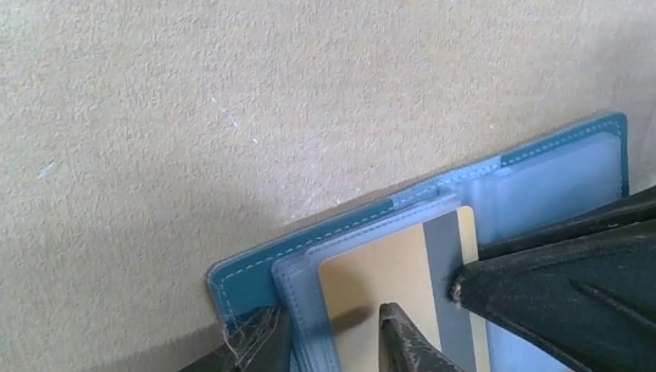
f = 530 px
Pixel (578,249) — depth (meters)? Around 0.144 m.
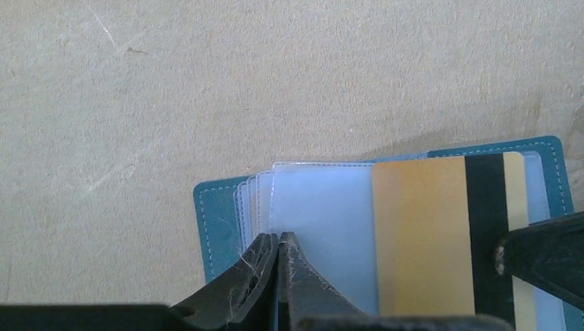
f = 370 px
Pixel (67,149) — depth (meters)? Around 0.154 m.
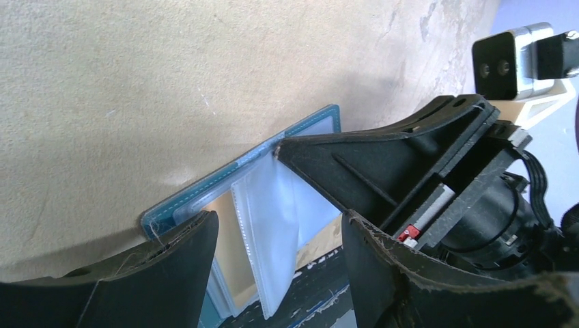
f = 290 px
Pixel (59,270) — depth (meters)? Around 0.118 m.
